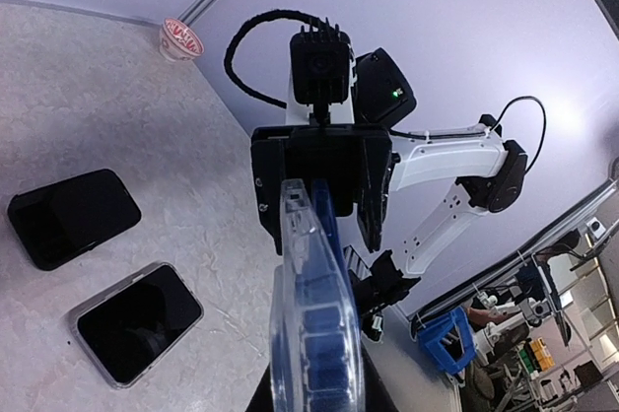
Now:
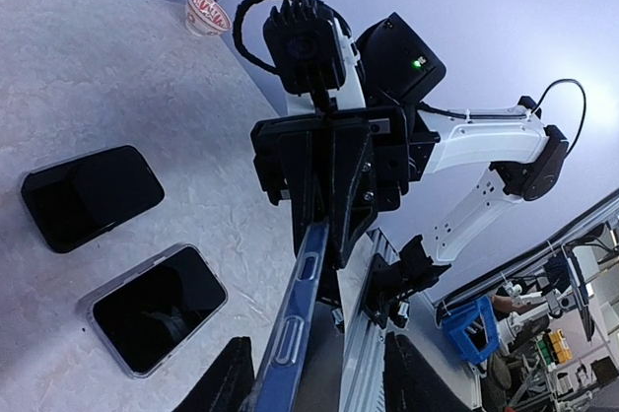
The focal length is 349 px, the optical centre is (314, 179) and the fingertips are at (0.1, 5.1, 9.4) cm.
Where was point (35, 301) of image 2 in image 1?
[23, 315]
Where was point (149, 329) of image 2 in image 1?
[130, 343]
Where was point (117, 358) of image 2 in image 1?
[101, 369]
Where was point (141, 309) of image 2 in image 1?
[125, 326]
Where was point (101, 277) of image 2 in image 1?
[83, 293]
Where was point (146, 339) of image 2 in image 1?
[128, 352]
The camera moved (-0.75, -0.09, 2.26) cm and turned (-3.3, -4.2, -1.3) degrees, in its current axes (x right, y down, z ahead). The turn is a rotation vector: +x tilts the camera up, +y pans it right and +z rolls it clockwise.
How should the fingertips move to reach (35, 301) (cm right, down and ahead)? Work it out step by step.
Match in image 1: (23, 315)
Lens distortion: too large to triangulate
Estimated depth ≈ 19.1 cm
Right of the camera ≈ -20.9 cm
Down from the camera ≈ 9.2 cm
Offset = (right, down, depth) - fingertips = (-20.9, 9.2, 19.1) - (0.1, 5.1, 9.4) = (-21.0, 4.1, 9.7) cm
Would closing now pinch that exact spot? no
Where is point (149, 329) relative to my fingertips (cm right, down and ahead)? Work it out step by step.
Match in image 1: (130, 343)
Lens distortion: too large to triangulate
Estimated depth ≈ 25.4 cm
Right of the camera ≈ -14.0 cm
Down from the camera ≈ 12.8 cm
Offset = (right, down, depth) - fingertips = (-14.0, 12.8, 25.4) - (0.1, 5.1, 9.4) = (-14.1, 7.7, 16.0) cm
Would closing now pinch that exact spot? no
